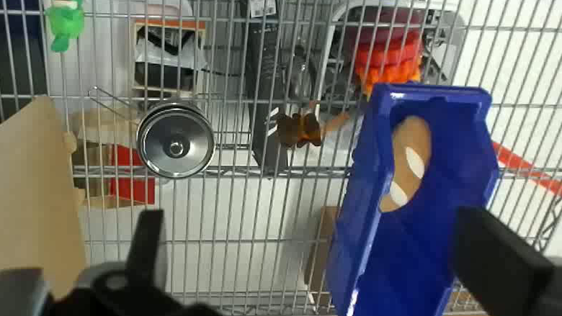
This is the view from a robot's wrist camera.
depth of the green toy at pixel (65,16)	562 millimeters
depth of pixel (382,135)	627 millimeters
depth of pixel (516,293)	137 millimeters
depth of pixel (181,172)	687 millimeters
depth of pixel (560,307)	106 millimeters
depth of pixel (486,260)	150 millimeters
